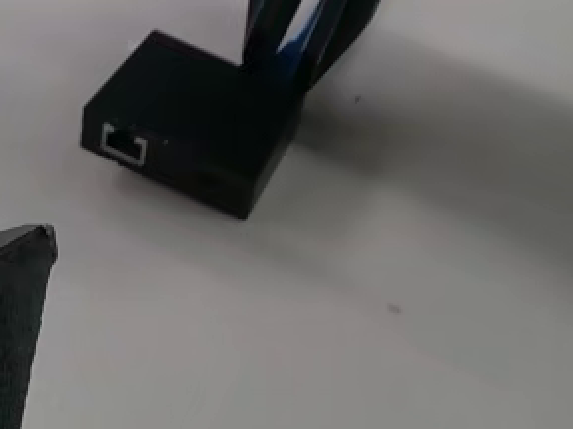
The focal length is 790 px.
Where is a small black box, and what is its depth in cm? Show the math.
Pixel: (202, 126)
Endpoints: (111, 80), (278, 157)
Size in the image = sqrt((278 - 111)**2 + (157 - 80)**2) = 184 px
Real size ~ 5.4 cm
Distance from the camera = focal length * real size / size in the image = 790 * 5.4 / 184 = 23.2 cm
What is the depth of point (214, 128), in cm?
21.8
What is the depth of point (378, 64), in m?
0.271
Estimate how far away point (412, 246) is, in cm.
22.3
